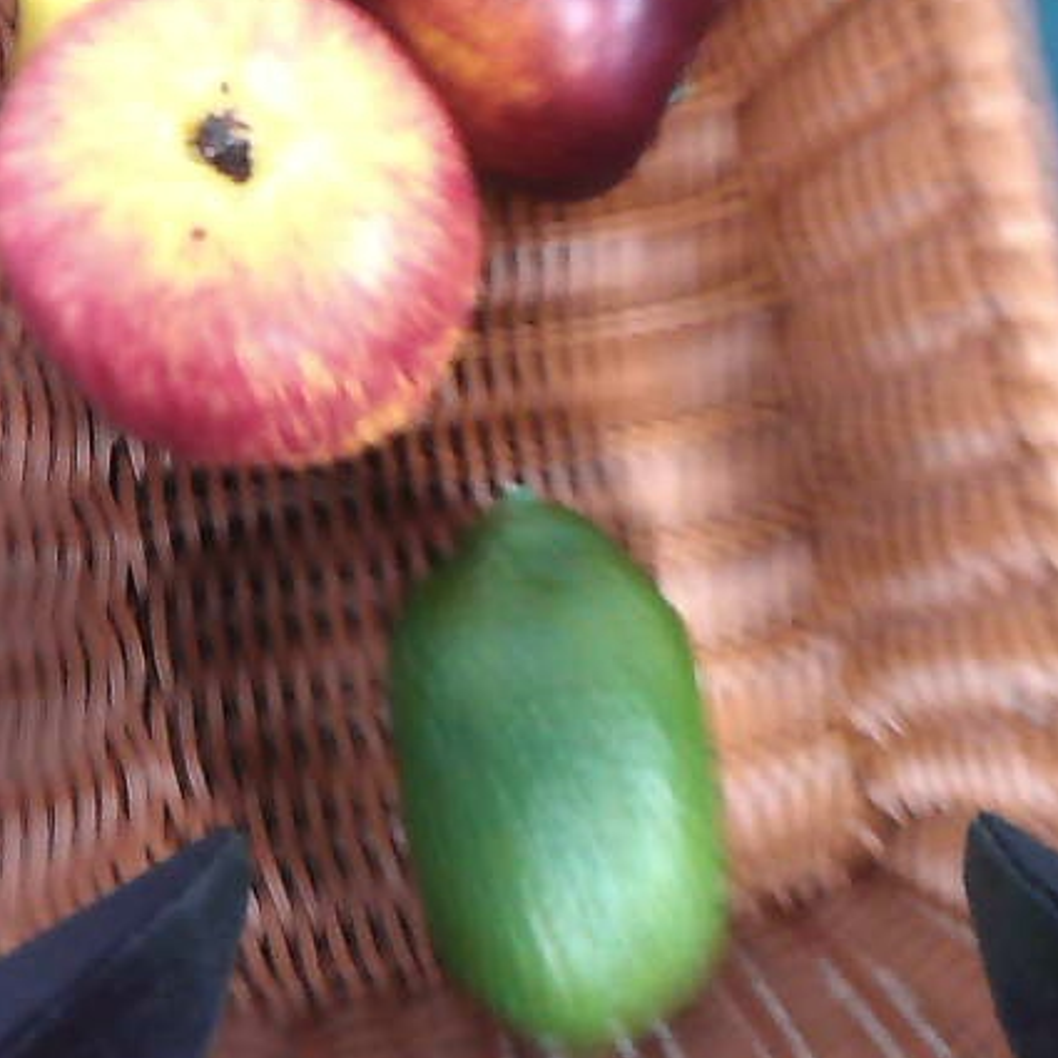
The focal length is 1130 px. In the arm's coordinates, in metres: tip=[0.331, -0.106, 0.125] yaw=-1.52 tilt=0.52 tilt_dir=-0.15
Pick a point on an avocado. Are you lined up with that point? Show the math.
Avocado: pixel (556, 775)
Spot straight below the gripper: (588, 828)
Error right in the image ~ -0.005 m
Error up in the image ~ 0.008 m
Image right, in the arm's axes = (cos(yaw), sin(yaw)) = (cos(-1.52), sin(-1.52)) = (0.051, -0.999)
Image up, in the arm's axes = (-sin(yaw), cos(yaw)) = (0.999, 0.051)
Move = error right * image right + error up * image up = -0.005 * (0.051, -0.999) + 0.008 * (0.999, 0.051) = (0.008, 0.005) m
Goal = tip + move = (0.331, -0.106) + (0.008, 0.005) = (0.339, -0.101) m
Distance to move = sqrt(0.008**2 + 0.005**2) = 0.009 m
Lined up (within 0.02 m)? 0.009 < 0.02, so yes
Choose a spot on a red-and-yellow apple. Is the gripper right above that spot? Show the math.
Red-and-yellow apple: pixel (232, 220)
Spot straight below the gripper: (588, 828)
Error right in the image ~ -0.048 m
Error up in the image ~ 0.082 m
Image right, in the arm's axes = (cos(yaw), sin(yaw)) = (cos(-1.52), sin(-1.52)) = (0.051, -0.999)
Image up, in the arm's axes = (-sin(yaw), cos(yaw)) = (0.999, 0.051)
Move = error right * image right + error up * image up = -0.048 * (0.051, -0.999) + 0.082 * (0.999, 0.051) = (0.079, 0.052) m
Goal = tip + move = (0.331, -0.106) + (0.079, 0.052) = (0.410, -0.054) m
Distance to move = sqrt(0.079**2 + 0.052**2) = 0.095 m
Lined up (within 0.02 m)? 0.095 >= 0.02, so no
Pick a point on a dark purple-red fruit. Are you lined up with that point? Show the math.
Dark purple-red fruit: pixel (546, 68)
Spot straight below the gripper: (588, 828)
Error right in the image ~ -0.005 m
Error up in the image ~ 0.117 m
Image right, in the arm's axes = (cos(yaw), sin(yaw)) = (cos(-1.52), sin(-1.52)) = (0.051, -0.999)
Image up, in the arm's axes = (-sin(yaw), cos(yaw)) = (0.999, 0.051)
Move = error right * image right + error up * image up = -0.005 * (0.051, -0.999) + 0.117 * (0.999, 0.051) = (0.117, 0.011) m
Goal = tip + move = (0.331, -0.106) + (0.117, 0.011) = (0.448, -0.095) m
Distance to move = sqrt(0.117**2 + 0.011**2) = 0.118 m
Lined up (within 0.02 m)? 0.118 >= 0.02, so no
